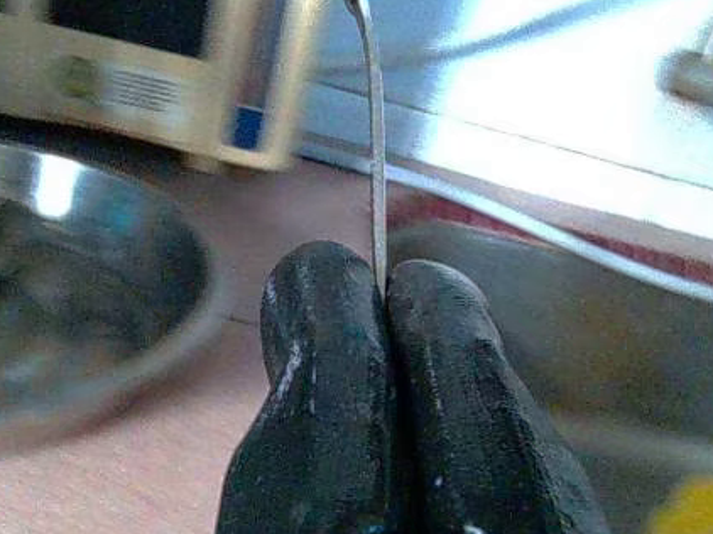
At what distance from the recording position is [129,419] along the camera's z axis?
18.5cm

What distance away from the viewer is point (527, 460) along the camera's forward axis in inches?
2.39

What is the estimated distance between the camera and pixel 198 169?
34.8cm

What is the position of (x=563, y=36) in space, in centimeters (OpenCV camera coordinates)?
(14.0, -15.7, 46.4)

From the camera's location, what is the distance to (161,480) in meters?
0.170

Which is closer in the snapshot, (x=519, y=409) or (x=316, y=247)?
(x=519, y=409)

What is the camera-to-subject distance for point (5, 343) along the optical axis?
19.9 cm

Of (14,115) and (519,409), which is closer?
(519,409)

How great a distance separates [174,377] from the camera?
0.679 feet

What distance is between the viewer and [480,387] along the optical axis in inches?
2.66

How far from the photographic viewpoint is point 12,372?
19.0 cm

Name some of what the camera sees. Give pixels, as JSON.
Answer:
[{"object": "thin shiny metal fork", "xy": [377, 168]}]

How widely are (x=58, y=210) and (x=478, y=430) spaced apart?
216mm

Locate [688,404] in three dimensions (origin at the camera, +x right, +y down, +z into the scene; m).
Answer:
(0.235, 0.098, 0.485)

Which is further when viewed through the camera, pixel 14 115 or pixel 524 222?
pixel 524 222

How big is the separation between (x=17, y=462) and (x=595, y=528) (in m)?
0.147

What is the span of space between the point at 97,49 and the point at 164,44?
0.029 m

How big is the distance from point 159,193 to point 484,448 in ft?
0.665
